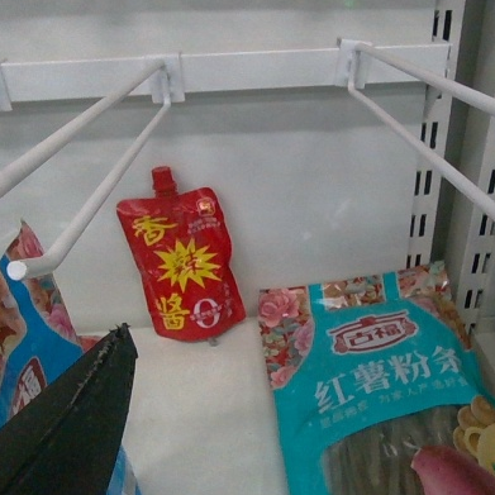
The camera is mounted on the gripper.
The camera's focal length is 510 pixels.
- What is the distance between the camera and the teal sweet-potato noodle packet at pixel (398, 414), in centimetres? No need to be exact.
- 37 centimetres
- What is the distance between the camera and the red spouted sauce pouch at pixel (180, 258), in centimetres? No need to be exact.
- 48 centimetres
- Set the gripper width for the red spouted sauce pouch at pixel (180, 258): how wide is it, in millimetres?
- 91 millimetres
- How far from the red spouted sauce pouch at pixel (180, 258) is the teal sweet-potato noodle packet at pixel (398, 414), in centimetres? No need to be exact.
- 24 centimetres
